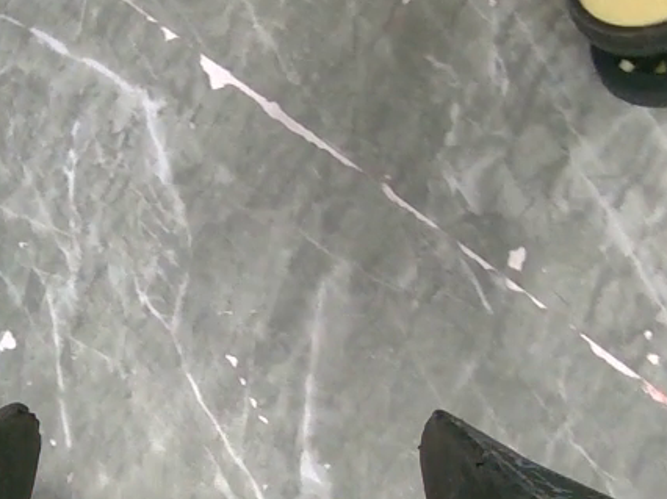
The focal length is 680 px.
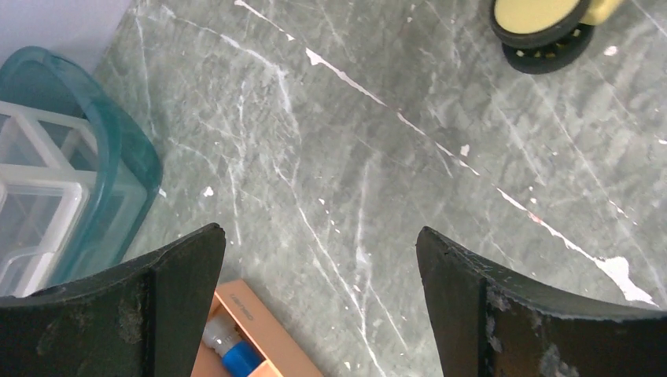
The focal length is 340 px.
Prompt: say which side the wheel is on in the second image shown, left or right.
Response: right

